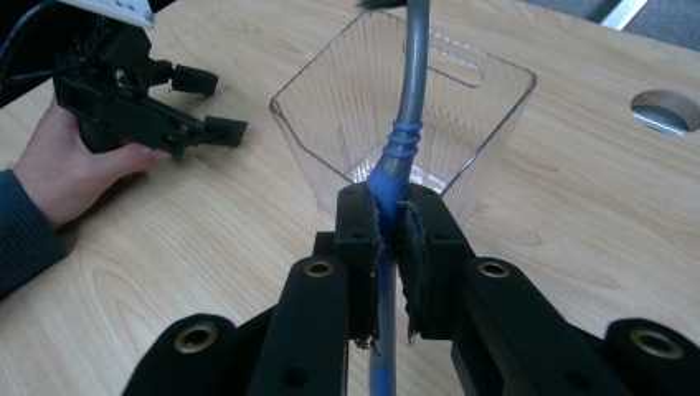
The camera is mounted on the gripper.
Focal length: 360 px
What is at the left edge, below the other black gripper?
A person's hand

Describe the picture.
A black gripper holds a blue and grey handle in front of a clear plastic container on a wooden table, while a person's hand holds another black gripper at the left.

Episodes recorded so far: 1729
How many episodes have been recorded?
1729 episodes

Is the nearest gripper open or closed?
It is closed around a blue and grey handle.

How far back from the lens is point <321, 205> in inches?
About 11.0 inches from the camera.

